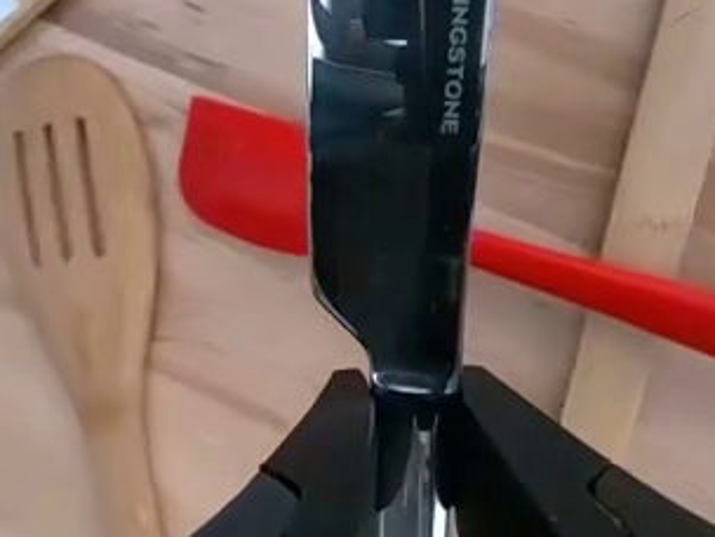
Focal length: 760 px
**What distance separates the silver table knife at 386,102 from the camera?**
82 mm

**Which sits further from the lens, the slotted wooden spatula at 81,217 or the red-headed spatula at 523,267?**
the slotted wooden spatula

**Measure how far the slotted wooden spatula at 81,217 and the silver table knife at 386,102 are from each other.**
185 mm

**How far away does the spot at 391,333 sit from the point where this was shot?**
89 mm

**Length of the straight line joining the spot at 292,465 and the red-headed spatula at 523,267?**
147 mm

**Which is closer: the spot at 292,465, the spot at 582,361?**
the spot at 292,465

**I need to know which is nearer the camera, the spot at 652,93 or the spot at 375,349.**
the spot at 375,349

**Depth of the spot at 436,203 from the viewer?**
84 mm

